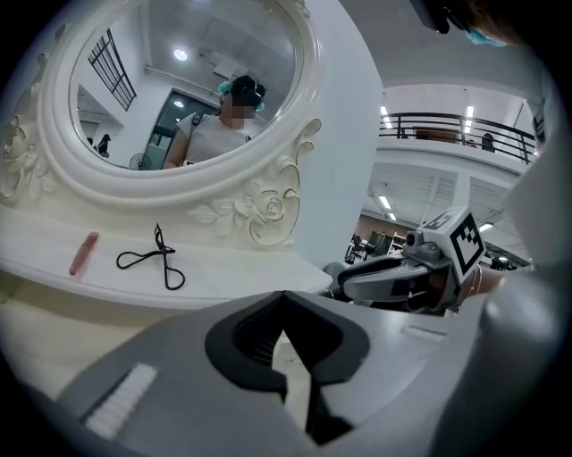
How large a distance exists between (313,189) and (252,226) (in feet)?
0.683

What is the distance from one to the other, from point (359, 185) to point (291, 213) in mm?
460

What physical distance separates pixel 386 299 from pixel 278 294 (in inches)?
4.86

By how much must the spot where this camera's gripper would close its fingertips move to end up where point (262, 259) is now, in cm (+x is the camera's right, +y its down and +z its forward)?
(-5.0, 1.0, 14.4)

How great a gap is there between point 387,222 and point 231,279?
521.5 cm

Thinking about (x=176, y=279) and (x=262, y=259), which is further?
(x=262, y=259)

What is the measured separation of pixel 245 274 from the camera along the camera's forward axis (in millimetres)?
184

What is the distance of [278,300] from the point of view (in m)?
0.094

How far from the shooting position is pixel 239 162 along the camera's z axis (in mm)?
191

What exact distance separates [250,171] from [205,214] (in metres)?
0.102

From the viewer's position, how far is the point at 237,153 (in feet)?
0.610

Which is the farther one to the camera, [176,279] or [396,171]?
[396,171]

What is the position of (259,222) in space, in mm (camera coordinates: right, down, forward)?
(-47, -8, 255)

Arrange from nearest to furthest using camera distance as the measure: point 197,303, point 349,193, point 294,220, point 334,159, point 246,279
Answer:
point 197,303 < point 246,279 < point 294,220 < point 334,159 < point 349,193

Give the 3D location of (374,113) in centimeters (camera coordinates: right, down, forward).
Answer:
(48.2, -60.8, 51.6)

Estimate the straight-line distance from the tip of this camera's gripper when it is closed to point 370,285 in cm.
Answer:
9.2

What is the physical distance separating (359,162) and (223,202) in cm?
58.1

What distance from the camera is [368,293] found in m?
0.131

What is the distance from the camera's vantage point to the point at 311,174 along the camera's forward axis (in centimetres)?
34.0

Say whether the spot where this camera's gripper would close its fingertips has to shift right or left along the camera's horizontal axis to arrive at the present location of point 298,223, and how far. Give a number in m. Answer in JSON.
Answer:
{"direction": "right", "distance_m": 0.032}

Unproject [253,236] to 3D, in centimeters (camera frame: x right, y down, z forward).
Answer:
(-6.0, 1.9, 25.9)

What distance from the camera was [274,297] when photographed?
0.094m

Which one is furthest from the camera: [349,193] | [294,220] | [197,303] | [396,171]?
[396,171]

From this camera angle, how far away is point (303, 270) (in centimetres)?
26.8

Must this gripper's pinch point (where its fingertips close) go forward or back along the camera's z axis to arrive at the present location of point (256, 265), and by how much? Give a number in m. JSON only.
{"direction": "forward", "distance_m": 0.113}

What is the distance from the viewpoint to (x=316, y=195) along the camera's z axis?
1.250 feet
